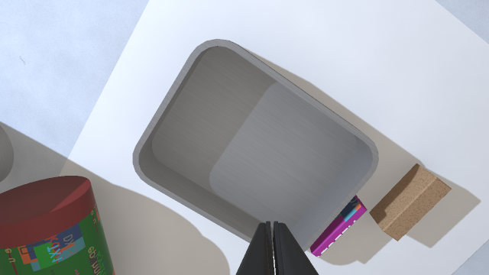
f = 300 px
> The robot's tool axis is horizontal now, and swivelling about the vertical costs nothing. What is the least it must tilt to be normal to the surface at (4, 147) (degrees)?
4
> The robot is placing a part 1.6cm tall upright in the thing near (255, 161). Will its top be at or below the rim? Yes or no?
Yes.
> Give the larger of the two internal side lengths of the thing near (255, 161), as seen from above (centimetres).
13.1
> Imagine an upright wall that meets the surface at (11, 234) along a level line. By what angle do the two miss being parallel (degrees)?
77
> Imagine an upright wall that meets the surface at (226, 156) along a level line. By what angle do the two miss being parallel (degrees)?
90
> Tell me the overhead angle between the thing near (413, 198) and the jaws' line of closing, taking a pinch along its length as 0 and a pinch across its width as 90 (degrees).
54
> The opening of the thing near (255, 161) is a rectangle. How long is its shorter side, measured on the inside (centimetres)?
9.9
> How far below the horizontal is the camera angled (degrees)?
73
